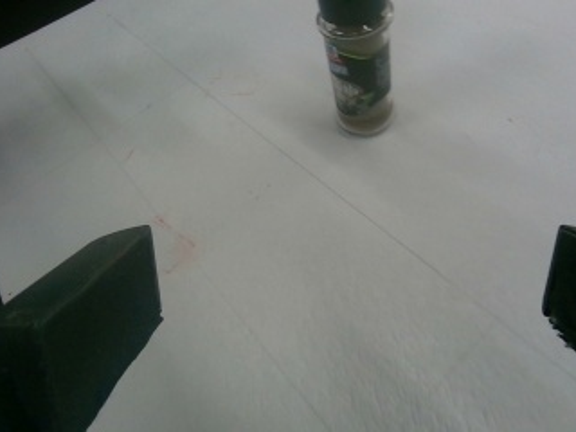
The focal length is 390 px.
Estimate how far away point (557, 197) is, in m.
0.22
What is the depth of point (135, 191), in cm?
28.0
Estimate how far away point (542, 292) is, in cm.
19.1
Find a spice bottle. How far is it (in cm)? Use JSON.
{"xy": [353, 20], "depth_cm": 20.2}
